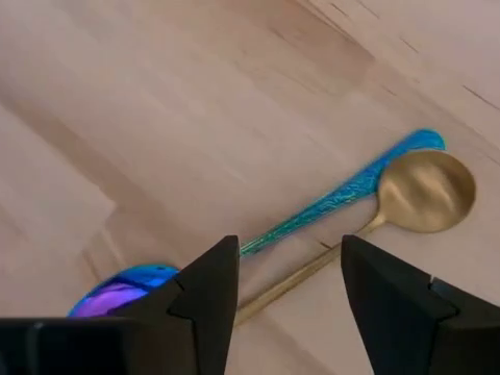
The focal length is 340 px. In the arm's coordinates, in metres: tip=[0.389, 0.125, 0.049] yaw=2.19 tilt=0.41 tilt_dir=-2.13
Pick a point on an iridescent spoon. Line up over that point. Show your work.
Iridescent spoon: at (276, 229)
Going straight down, the gripper lands at: (304, 229)
Gap right in the image ≈ -0.014 m
Gap up in the image ≈ 0.000 m
Image right, in the arm's axes = (cos(yaw), sin(yaw)) = (cos(2.19), sin(2.19)) = (-0.580, 0.814)
Image up, in the arm's axes = (-sin(yaw), cos(yaw)) = (-0.814, -0.580)
Move = gap right * image right + gap up * image up = -0.014 * (-0.580, 0.814) + 0.000 * (-0.814, -0.580) = (0.008, -0.011) m
Target = tip + move = (0.389, 0.125) + (0.008, -0.011) = (0.397, 0.114) m
Distance to move = sqrt(0.008^2 + (-0.011)^2) = 0.014 m
Already lined up (within 0.02 m)? 0.014 < 0.02, so yes
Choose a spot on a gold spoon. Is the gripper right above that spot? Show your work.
Gold spoon: at (425, 195)
Going straight down, the gripper lands at: (304, 229)
Gap right in the image ≈ 0.057 m
Gap up in the image ≈ 0.017 m
Image right, in the arm's axes = (cos(yaw), sin(yaw)) = (cos(2.19), sin(2.19)) = (-0.580, 0.814)
Image up, in the arm's axes = (-sin(yaw), cos(yaw)) = (-0.814, -0.580)
Move = gap right * image right + gap up * image up = 0.057 * (-0.580, 0.814) + 0.017 * (-0.814, -0.580) = (-0.047, 0.037) m
Target = tip + move = (0.389, 0.125) + (-0.047, 0.037) = (0.342, 0.162) m
Distance to move = sqrt((-0.047)^2 + 0.037^2) = 0.060 m
Lined up (within 0.02 m)? 0.060 >= 0.02, so no
